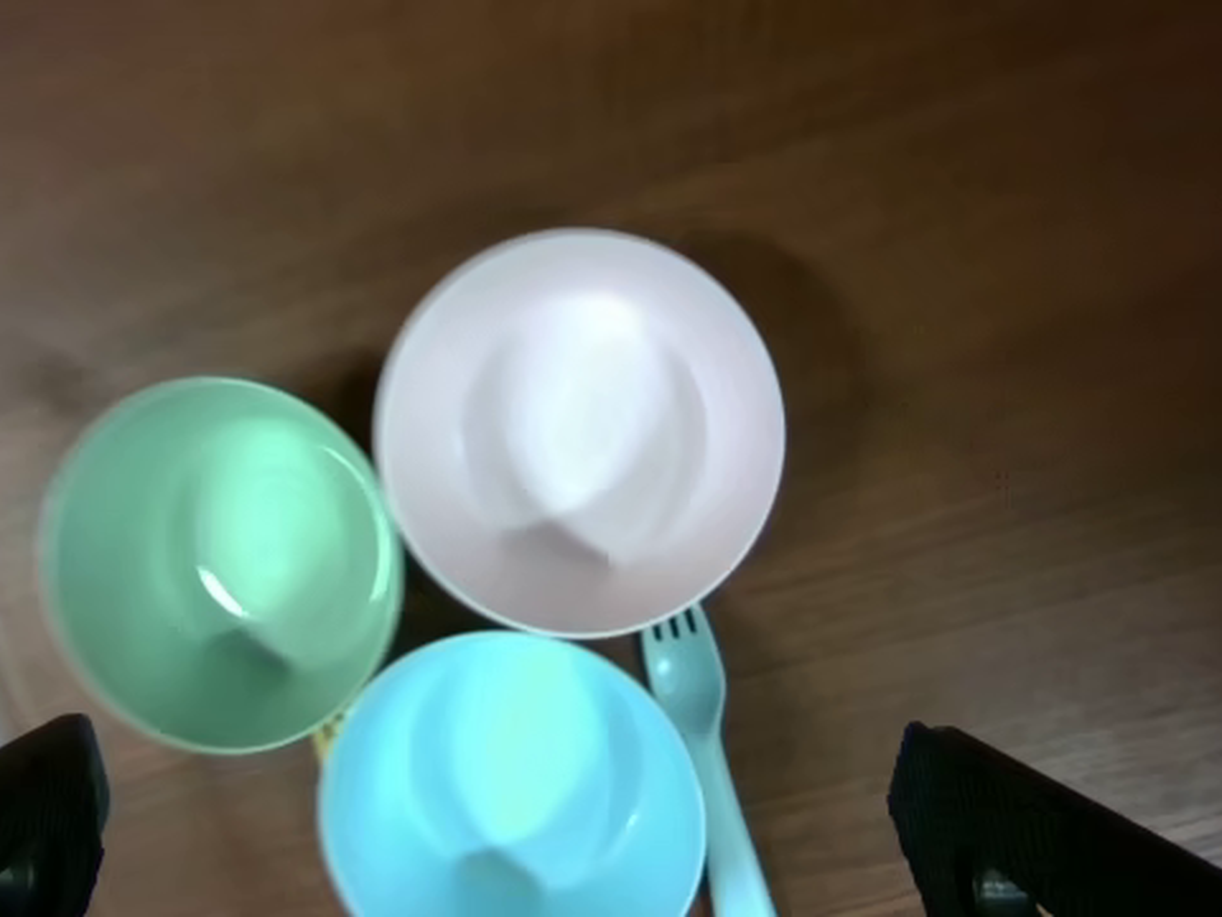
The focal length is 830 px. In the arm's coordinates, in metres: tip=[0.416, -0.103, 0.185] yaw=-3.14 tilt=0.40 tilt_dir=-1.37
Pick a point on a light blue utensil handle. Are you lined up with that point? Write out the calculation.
Light blue utensil handle: at (734, 869)
Going straight down, the gripper lands at: (569, 535)
Gap right in the picture: about 0.060 m
Gap up in the picture: about -0.117 m
Picture right, in the arm's axes = (cos(yaw), sin(yaw)) = (cos(-3.14), sin(-3.14)) = (-1.000, -0.002)
Picture up, in the arm's axes = (-sin(yaw), cos(yaw)) = (0.002, -1.000)
Move = gap right * picture right + gap up * picture up = 0.060 * (-1.000, -0.002) + (-0.117) * (0.002, -1.000) = (-0.060, 0.117) m
New position = tip + move = (0.416, -0.103) + (-0.060, 0.117) = (0.356, 0.014) m
Length of the move = sqrt((-0.060)^2 + 0.117^2) = 0.131 m
Lined up (within 0.02 m)? 0.131 >= 0.02, so no
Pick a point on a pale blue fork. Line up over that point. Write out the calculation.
Pale blue fork: at (688, 696)
Going straight down, the gripper lands at: (569, 535)
Gap right in the picture: about 0.043 m
Gap up in the picture: about -0.056 m
Picture right, in the arm's axes = (cos(yaw), sin(yaw)) = (cos(-3.14), sin(-3.14)) = (-1.000, -0.002)
Picture up, in the arm's axes = (-sin(yaw), cos(yaw)) = (0.002, -1.000)
Move = gap right * picture right + gap up * picture up = 0.043 * (-1.000, -0.002) + (-0.056) * (0.002, -1.000) = (-0.043, 0.056) m
New position = tip + move = (0.416, -0.103) + (-0.043, 0.056) = (0.373, -0.047) m
Length of the move = sqrt((-0.043)^2 + 0.056^2) = 0.071 m
Lined up to begin with (within 0.02 m)? 0.071 >= 0.02, so no
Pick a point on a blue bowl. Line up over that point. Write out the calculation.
Blue bowl: at (512, 793)
Going straight down, the gripper lands at: (569, 535)
Gap right in the picture: about -0.019 m
Gap up in the picture: about -0.095 m
Picture right, in the arm's axes = (cos(yaw), sin(yaw)) = (cos(-3.14), sin(-3.14)) = (-1.000, -0.002)
Picture up, in the arm's axes = (-sin(yaw), cos(yaw)) = (0.002, -1.000)
Move = gap right * picture right + gap up * picture up = -0.019 * (-1.000, -0.002) + (-0.095) * (0.002, -1.000) = (0.019, 0.095) m
New position = tip + move = (0.416, -0.103) + (0.019, 0.095) = (0.435, -0.008) m
Length of the move = sqrt(0.019^2 + 0.095^2) = 0.097 m
Lined up to begin with (within 0.02 m)? 0.097 >= 0.02, so no
